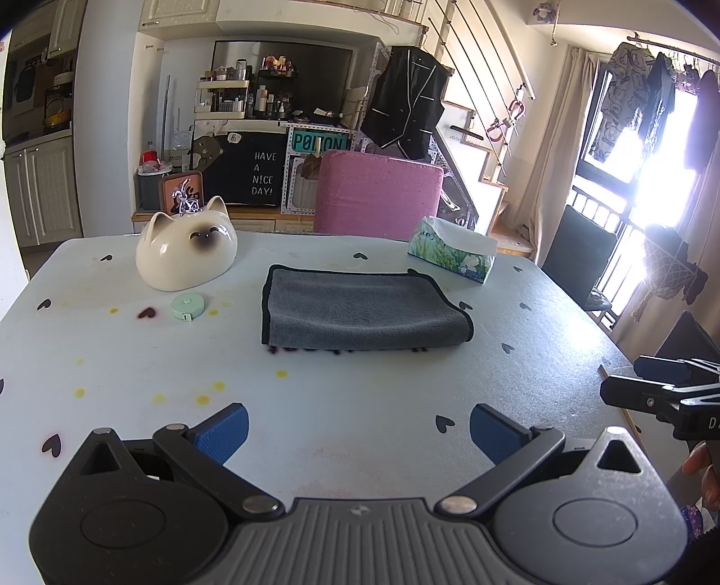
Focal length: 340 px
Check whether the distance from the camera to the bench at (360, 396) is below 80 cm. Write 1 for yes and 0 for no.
1

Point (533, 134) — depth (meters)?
2.290 m.

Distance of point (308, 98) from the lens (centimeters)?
186.1 cm.

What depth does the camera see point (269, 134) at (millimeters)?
1682 mm.

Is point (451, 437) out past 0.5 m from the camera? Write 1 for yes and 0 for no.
0

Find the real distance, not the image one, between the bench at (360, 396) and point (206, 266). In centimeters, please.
30.2 cm.

